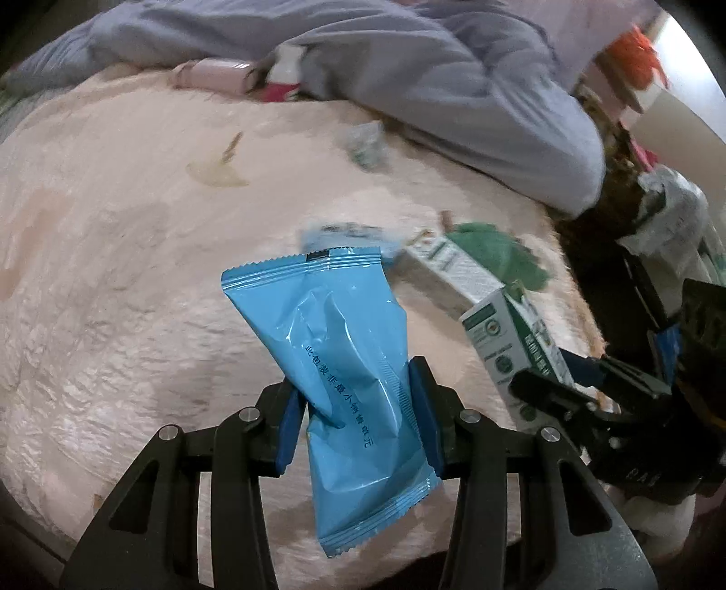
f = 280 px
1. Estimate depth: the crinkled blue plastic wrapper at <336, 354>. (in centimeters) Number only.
9.7
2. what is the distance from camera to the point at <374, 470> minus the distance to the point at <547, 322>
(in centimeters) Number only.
-18.0
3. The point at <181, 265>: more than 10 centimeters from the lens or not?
Yes
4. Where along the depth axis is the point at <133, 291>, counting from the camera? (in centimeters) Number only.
15.1
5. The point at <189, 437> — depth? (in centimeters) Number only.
6.8
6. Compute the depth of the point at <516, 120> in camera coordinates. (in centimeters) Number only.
25.9
